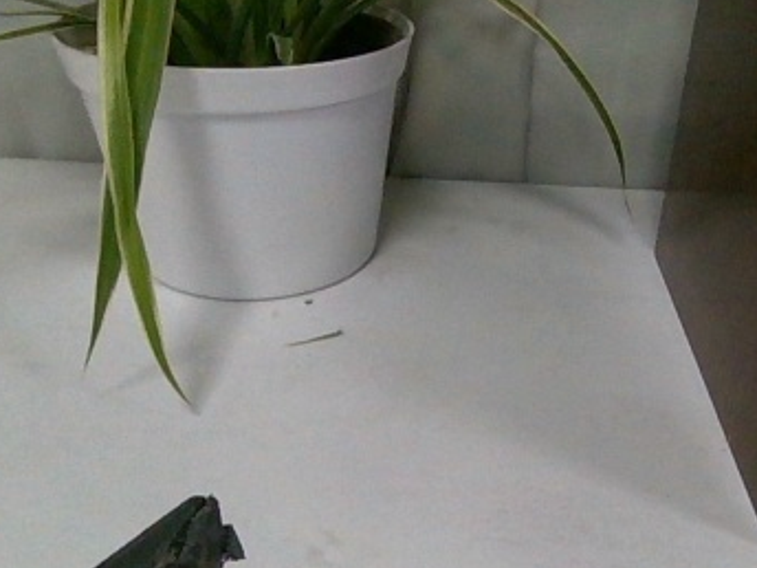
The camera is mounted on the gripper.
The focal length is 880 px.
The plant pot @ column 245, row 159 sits 36 cm from the gripper's fingertips.
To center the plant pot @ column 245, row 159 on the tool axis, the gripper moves 13 cm to the left and 6 cm down.
